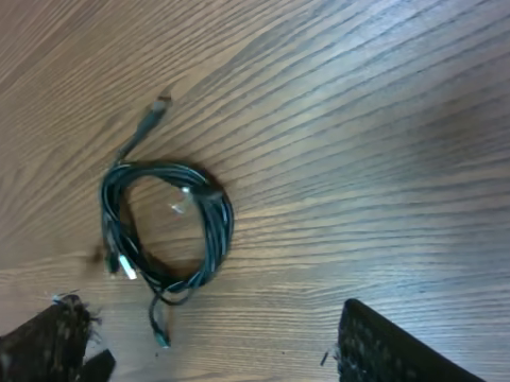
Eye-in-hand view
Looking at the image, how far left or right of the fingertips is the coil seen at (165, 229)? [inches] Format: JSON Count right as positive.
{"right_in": -2.1}
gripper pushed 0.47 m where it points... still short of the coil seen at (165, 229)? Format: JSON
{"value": false}
